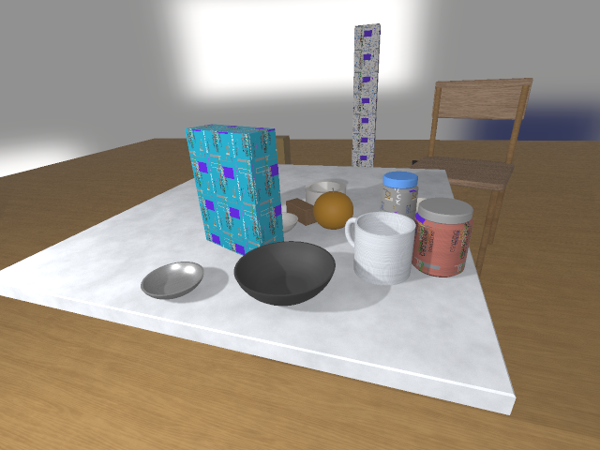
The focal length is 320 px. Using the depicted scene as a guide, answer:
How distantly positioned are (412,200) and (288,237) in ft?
0.816

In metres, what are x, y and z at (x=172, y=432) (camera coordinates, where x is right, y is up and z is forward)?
(-0.366, -0.594, 0.903)

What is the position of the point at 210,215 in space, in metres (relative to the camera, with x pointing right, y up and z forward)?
(-0.169, 0.019, 0.597)

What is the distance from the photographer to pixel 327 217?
616 mm

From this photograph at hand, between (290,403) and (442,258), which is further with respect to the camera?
(290,403)

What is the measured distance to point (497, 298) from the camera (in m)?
1.357

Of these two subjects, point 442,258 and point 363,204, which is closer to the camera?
point 442,258

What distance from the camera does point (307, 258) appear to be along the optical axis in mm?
512

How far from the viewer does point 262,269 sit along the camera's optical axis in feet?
1.651

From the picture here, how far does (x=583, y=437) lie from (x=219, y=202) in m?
1.113

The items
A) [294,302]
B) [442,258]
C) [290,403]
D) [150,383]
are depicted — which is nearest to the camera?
[294,302]

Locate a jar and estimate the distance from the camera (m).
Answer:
(442, 236), 0.452 m

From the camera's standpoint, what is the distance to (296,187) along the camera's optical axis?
3.044ft

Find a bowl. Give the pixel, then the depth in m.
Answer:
[172,280], 0.507 m

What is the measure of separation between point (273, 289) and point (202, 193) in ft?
0.781

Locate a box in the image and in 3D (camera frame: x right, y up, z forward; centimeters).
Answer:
(301, 211), at (0.3, 2.9, 67.7)

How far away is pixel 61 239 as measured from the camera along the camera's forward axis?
2.120 meters

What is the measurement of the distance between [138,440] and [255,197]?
33.49 inches

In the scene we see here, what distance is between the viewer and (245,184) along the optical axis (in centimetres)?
49.7

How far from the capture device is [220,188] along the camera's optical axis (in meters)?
0.545
